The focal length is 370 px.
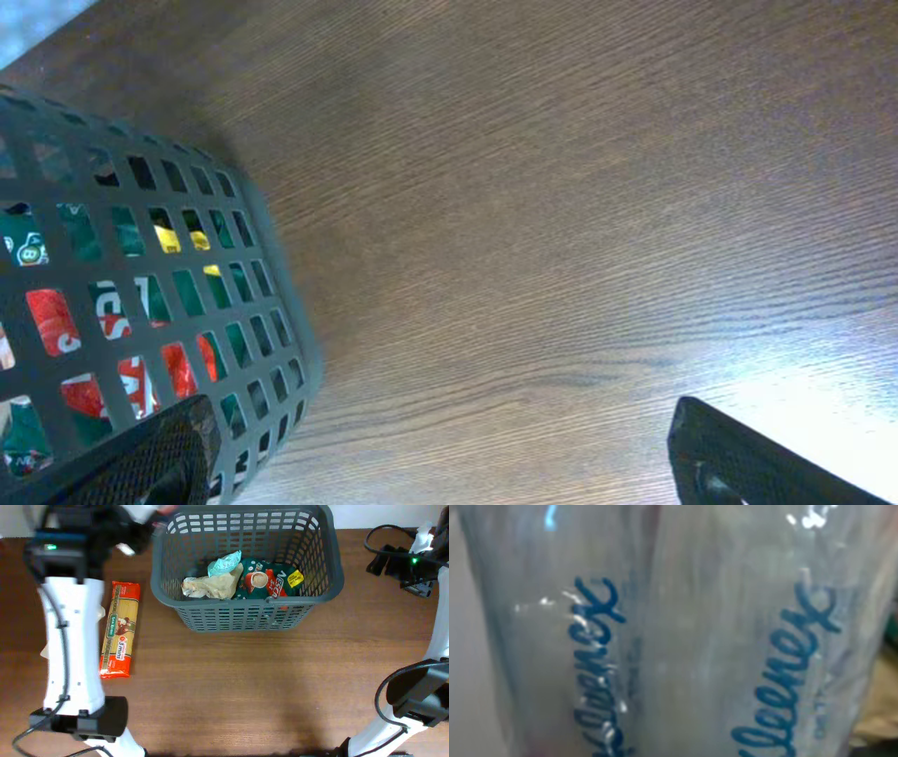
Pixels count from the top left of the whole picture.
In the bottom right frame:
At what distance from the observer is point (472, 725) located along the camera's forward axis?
40.2 cm

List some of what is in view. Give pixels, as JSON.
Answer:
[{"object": "Kleenex pack", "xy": [695, 627]}]

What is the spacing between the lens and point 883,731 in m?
0.367

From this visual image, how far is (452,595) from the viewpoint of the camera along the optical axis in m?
0.327

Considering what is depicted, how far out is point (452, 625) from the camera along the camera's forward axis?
0.338 metres

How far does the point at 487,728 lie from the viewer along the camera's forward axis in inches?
16.45
